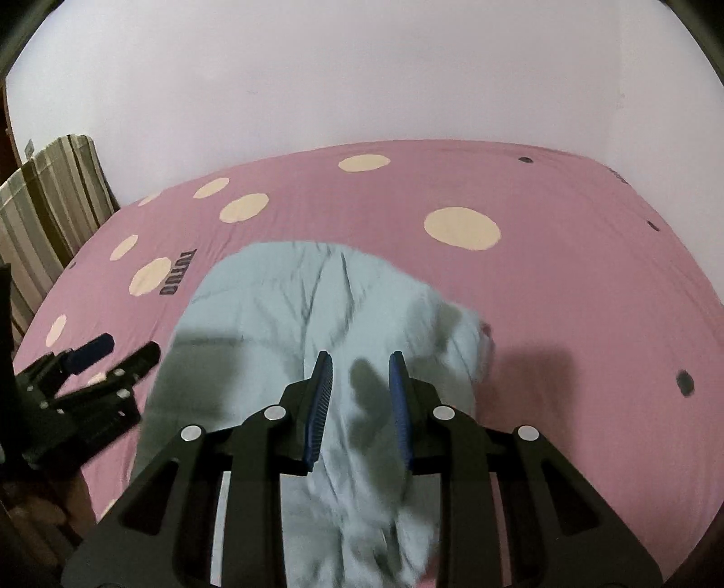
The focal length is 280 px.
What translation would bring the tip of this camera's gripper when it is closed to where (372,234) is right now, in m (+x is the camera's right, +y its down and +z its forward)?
(0.010, -0.113, 0.223)

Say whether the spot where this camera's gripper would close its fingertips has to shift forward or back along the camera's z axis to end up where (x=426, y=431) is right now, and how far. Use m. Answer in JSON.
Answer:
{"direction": "back", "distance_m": 0.054}

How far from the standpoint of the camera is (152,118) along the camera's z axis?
1.716 feet

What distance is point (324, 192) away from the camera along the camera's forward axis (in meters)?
0.449

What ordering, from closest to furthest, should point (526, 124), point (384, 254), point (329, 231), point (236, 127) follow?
point (384, 254), point (329, 231), point (526, 124), point (236, 127)

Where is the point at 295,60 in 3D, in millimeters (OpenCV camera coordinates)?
(-151, -518, 447)

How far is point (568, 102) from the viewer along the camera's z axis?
16.15 inches

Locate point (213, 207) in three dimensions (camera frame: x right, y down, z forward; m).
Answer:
(-0.307, -0.180, 0.497)

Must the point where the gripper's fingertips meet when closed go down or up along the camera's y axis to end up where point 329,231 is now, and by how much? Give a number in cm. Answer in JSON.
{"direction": "up", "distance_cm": 12.3}

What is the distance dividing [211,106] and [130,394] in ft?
2.354

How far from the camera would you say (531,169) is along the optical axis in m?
0.445

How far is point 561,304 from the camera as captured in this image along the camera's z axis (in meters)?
0.242

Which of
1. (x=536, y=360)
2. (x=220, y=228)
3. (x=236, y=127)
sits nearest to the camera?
(x=536, y=360)

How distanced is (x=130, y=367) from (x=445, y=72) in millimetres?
690

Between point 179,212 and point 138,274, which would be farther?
point 179,212

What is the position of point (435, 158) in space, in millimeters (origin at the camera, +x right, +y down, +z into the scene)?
(140, -269, 494)

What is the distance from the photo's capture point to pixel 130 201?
0.750m

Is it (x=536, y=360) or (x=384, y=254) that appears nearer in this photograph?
(x=536, y=360)

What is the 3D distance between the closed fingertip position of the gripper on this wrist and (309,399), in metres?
0.046

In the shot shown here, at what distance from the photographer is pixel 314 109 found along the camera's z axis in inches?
21.33

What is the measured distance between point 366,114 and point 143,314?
1.941 ft

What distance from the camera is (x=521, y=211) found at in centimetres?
35.4

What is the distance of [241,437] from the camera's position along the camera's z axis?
0.219ft

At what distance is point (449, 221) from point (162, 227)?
1.890 feet

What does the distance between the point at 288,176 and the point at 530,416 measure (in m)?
0.560

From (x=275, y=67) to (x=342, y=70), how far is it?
15.7 cm
